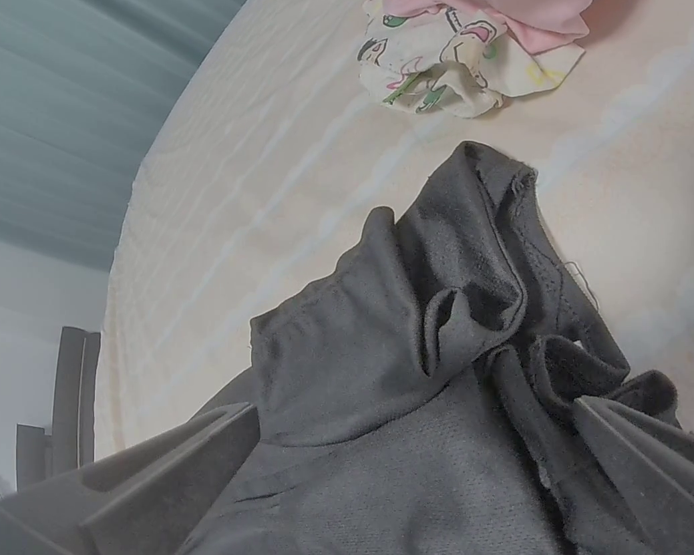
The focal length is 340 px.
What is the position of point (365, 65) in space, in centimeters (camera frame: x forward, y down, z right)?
(20.7, -14.1, 0.8)

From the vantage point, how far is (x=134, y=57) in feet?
3.87

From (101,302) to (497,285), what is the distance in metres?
2.68

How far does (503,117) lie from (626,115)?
0.199ft

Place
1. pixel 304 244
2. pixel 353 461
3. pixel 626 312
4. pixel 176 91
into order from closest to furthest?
1. pixel 626 312
2. pixel 353 461
3. pixel 304 244
4. pixel 176 91

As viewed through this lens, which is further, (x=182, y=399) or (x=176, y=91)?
(x=176, y=91)

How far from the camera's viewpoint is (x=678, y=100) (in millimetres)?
87

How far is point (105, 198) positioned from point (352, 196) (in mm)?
2118

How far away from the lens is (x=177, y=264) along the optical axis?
48.9 cm

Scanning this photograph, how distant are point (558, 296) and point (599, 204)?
40 millimetres

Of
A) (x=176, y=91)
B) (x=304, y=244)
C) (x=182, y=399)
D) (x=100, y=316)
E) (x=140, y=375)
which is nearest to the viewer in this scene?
(x=304, y=244)

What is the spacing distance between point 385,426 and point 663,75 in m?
0.20

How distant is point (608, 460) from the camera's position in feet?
0.21

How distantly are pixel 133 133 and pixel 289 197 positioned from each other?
1.68 meters

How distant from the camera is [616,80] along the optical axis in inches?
4.25

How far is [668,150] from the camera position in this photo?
0.09 meters

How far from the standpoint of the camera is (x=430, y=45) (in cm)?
15.9

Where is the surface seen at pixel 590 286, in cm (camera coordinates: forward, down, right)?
(10.9, 0.6, 9.0)

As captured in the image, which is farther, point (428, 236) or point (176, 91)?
point (176, 91)

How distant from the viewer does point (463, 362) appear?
0.369ft

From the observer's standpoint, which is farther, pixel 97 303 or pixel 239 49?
pixel 97 303

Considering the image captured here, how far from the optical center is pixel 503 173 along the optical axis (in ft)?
0.42

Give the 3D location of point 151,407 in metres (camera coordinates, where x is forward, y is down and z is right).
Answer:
(0.465, 0.188, -0.282)
